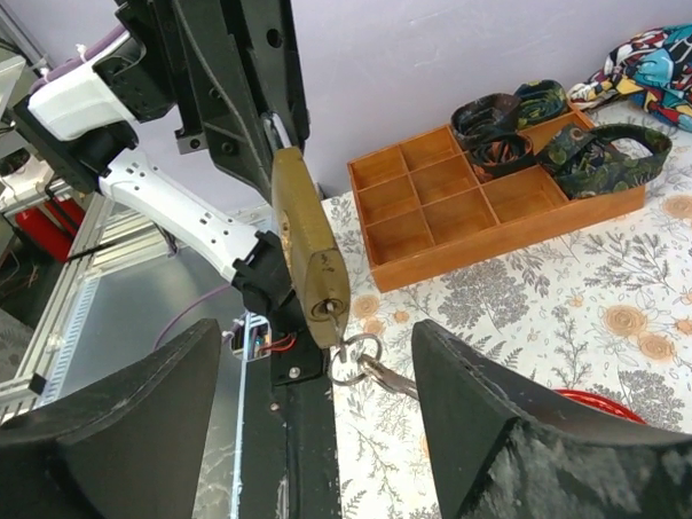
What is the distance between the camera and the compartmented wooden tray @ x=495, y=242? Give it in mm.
The camera is 640 millimetres from the compartmented wooden tray @ x=495, y=242.
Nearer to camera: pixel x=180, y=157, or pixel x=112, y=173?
Pixel x=112, y=173 sits closer.
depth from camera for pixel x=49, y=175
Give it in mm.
Approximately 1330 millimetres.
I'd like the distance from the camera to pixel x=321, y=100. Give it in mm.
Estimated at 791 millimetres.
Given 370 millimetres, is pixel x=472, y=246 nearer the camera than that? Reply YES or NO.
NO
